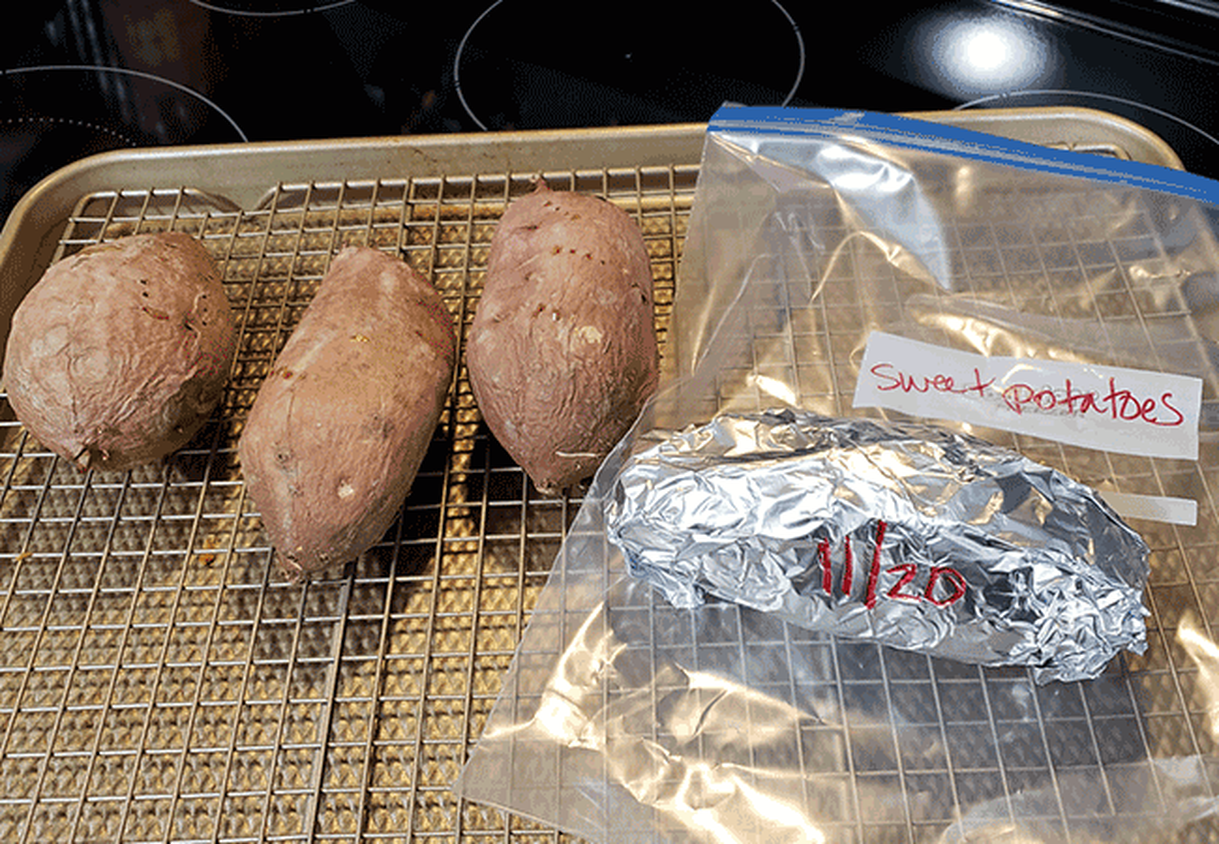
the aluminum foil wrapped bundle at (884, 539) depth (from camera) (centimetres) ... 49.1
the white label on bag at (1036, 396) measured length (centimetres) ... 12.4
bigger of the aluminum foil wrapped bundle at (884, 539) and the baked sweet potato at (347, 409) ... aluminum foil wrapped bundle
